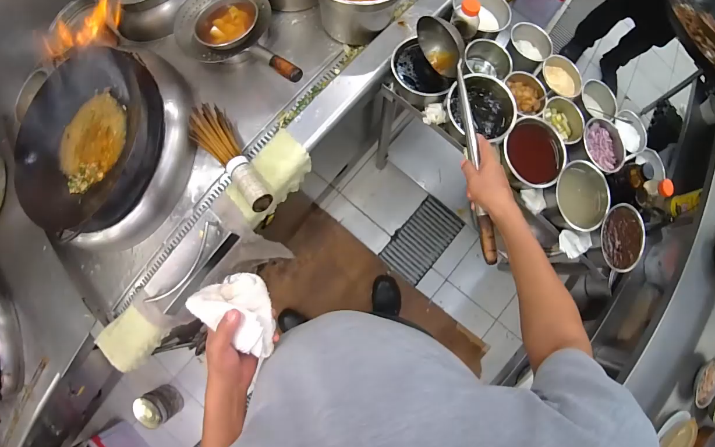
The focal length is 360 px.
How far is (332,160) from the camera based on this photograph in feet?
4.300

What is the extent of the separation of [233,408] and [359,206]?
1.244 metres

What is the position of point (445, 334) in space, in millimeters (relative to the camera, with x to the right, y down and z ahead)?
(392, 508, 1536)

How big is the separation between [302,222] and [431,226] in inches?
22.68

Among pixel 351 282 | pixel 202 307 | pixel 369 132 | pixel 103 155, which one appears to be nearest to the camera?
pixel 202 307

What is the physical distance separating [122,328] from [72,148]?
18.55 inches

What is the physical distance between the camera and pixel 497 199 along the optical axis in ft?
1.609

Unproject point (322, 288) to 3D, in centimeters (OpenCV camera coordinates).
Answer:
(-15.2, 28.7, 153.9)

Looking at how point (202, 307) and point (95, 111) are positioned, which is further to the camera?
point (95, 111)

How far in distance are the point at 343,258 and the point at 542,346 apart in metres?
1.181

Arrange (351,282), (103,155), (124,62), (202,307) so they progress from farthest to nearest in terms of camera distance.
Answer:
(351,282) > (103,155) > (124,62) > (202,307)

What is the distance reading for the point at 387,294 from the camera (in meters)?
1.519

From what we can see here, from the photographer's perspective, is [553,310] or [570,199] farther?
[570,199]

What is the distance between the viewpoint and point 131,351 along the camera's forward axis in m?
0.711

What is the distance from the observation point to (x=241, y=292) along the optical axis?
1.418 feet

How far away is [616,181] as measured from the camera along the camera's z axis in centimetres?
67.0

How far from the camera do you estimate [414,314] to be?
149.5cm

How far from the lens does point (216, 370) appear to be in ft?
1.310

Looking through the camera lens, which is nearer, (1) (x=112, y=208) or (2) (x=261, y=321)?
(2) (x=261, y=321)

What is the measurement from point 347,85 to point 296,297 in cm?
102.8

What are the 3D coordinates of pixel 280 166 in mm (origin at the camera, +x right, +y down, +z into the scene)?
(-165, -120, 741)

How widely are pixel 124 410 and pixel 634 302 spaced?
7.978 ft

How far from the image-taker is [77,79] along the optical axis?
643 millimetres
